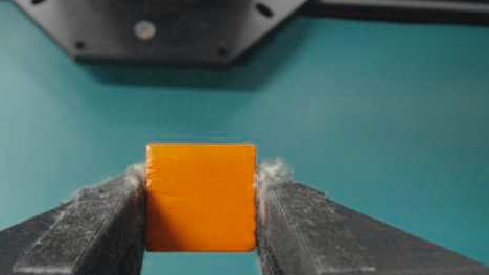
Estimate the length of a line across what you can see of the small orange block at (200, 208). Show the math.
Real size ≈ 2.5 cm
Edges: (200, 251), (201, 144)
Size in pixels = √((201 - 200)² + (251 - 144)²) = 107 px
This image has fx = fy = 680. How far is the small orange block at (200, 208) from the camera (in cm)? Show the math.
Distance from the camera = focal length × real size / size in pixels = 680 × 2.5 / 107 = 15.9 cm
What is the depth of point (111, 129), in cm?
34.3
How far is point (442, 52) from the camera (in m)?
0.385
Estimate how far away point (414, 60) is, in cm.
38.2
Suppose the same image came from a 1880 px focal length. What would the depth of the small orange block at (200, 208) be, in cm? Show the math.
Distance from the camera = focal length × real size / size in pixels = 1880 × 2.5 / 107 = 43.9 cm
